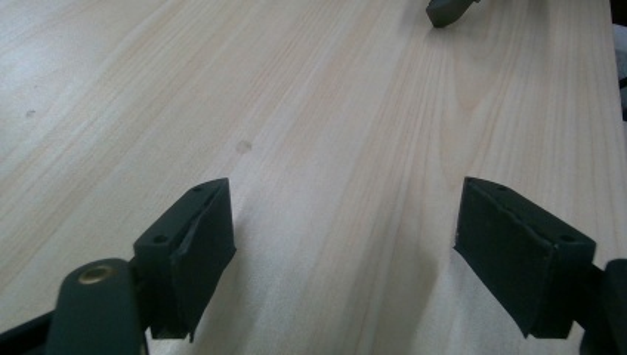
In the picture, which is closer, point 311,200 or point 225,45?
point 311,200

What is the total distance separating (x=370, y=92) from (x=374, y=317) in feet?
0.318

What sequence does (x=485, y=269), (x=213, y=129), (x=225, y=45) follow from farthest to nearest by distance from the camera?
(x=225, y=45)
(x=213, y=129)
(x=485, y=269)

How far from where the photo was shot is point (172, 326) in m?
0.066

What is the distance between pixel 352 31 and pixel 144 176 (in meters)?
0.125

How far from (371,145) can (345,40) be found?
0.066 meters

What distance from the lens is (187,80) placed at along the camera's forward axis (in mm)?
143

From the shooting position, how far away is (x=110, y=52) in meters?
0.147

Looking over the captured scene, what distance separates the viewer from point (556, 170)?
0.138 metres

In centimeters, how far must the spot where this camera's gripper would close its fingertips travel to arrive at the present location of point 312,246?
1.9

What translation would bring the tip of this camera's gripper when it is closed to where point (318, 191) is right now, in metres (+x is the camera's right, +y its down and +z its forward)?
(-0.008, -0.002, 0.009)

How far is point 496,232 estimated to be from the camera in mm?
79

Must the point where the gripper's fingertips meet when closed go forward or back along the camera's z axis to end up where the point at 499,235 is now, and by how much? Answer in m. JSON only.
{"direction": "back", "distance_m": 0.036}

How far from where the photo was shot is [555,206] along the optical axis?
0.129m

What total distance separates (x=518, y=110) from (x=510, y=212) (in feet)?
0.335

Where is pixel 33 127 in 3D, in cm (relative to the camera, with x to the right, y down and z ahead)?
(-11.0, -2.0, 12.4)

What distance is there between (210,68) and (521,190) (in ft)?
0.477

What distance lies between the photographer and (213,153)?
12.7cm

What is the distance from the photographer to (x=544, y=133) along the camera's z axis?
0.147 m

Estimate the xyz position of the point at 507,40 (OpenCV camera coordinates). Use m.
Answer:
(0.108, -0.077, 0.178)

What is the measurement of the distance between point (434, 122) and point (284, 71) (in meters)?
0.073

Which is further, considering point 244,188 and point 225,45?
point 225,45

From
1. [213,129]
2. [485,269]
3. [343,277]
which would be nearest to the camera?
[485,269]

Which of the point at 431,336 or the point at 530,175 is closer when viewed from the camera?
the point at 431,336

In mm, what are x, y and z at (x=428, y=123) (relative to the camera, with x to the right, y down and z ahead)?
(51, -24, 144)

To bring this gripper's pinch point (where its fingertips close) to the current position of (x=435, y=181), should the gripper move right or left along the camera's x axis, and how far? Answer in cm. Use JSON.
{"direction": "right", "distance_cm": 4.0}

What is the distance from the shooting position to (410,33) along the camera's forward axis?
0.174m
